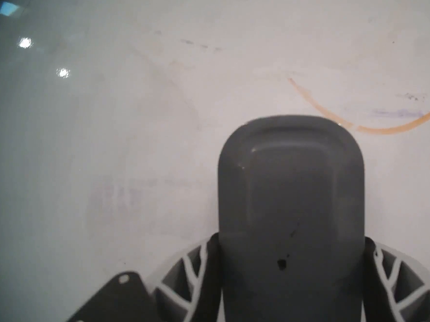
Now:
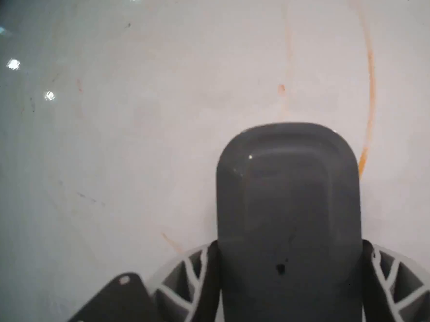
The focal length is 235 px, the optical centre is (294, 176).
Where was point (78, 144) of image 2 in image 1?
out of view
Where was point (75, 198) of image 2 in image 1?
[175, 49]
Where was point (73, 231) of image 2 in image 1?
[168, 89]
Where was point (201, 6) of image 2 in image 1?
out of view
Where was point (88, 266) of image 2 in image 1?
[184, 130]
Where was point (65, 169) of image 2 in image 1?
[164, 20]
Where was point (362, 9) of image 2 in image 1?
out of view
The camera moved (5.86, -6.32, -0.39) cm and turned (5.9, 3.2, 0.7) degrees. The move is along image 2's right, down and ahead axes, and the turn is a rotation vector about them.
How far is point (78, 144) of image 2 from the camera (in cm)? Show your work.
Same point in image 1: out of view, so can't triangulate
Depth ≈ 11.4 cm
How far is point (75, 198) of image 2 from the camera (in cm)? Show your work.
Same point in image 1: (175, 49)
Lens distortion: too large to triangulate
Depth ≈ 11.5 cm
